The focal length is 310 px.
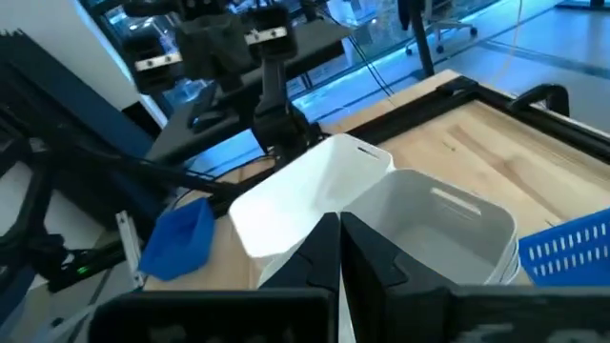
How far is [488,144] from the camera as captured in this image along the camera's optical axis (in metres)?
0.485

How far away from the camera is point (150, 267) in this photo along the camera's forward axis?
52.4 centimetres

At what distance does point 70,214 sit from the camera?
107.06 inches

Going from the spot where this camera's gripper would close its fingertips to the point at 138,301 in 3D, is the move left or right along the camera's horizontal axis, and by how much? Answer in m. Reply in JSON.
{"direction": "left", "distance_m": 0.030}

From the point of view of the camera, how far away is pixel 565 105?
1.549 ft

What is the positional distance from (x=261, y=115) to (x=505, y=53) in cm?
265.4

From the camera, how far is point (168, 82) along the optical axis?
0.338 meters

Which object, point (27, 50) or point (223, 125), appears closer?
point (223, 125)

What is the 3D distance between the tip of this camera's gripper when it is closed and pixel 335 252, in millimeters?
35

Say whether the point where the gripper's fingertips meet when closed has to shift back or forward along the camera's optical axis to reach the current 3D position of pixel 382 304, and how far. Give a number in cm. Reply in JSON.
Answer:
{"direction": "back", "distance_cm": 4.9}

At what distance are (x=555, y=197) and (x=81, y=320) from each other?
2.524 meters

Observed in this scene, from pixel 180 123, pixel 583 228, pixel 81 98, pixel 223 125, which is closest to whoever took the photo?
pixel 583 228

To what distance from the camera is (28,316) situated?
7.428ft

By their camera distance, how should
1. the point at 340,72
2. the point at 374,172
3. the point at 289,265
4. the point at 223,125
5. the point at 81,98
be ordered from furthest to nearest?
1. the point at 340,72
2. the point at 81,98
3. the point at 223,125
4. the point at 374,172
5. the point at 289,265

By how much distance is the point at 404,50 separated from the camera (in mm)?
3313

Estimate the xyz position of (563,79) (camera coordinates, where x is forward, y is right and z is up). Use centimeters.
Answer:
(192.5, 158.8, 57.6)

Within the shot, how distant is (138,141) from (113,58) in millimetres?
824

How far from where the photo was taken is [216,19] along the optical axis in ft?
1.068

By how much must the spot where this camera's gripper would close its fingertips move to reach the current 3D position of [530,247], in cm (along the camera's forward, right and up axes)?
(17.4, 19.2, -5.2)

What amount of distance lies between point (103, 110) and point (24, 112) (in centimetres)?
274.9

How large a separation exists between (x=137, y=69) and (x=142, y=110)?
3.311 meters

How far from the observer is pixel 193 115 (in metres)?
1.082

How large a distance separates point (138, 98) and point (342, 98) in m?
2.067

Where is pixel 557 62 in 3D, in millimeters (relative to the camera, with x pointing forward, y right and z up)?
(2090, 1679, 743)

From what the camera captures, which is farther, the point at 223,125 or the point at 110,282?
the point at 110,282

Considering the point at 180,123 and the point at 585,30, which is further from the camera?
the point at 585,30

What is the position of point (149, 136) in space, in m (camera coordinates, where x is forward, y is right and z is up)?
(3.215, -1.695, 0.360)
